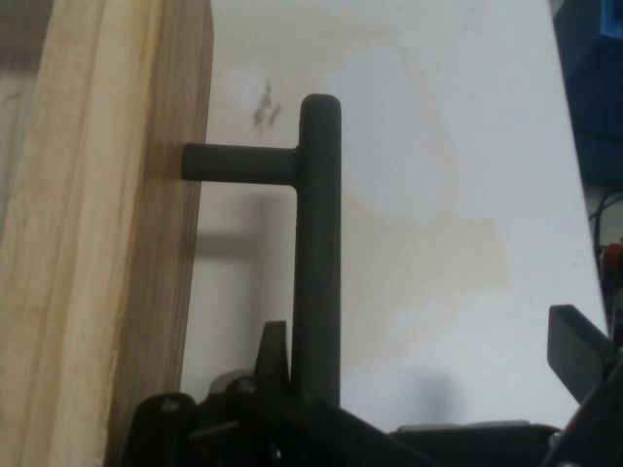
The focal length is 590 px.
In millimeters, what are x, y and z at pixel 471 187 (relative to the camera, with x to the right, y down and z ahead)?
(78, -22, 290)

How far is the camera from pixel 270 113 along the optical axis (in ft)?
0.967

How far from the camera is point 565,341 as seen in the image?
162 millimetres

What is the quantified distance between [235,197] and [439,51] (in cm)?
13.8

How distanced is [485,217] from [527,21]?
0.124 m

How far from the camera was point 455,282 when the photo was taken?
0.272 m

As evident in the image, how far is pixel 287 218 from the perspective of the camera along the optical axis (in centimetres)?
27.6

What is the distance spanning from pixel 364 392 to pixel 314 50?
17.6cm

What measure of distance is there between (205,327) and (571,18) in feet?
2.389

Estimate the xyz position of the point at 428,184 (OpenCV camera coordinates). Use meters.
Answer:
(0.057, -0.024, 0.289)

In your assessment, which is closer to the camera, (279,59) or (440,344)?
(440,344)

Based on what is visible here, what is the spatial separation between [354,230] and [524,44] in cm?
14.8

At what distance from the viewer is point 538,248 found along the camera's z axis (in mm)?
282

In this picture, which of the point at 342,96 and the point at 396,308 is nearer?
the point at 396,308

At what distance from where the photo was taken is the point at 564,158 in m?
0.301

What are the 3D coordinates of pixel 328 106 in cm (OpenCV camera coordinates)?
(0.5, -4.0, 18.8)

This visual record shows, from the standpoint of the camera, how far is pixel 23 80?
286mm

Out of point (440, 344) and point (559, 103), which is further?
point (559, 103)

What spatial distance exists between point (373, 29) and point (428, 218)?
0.111 metres

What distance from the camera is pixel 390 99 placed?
0.304 m

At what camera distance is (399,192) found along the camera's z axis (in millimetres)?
286
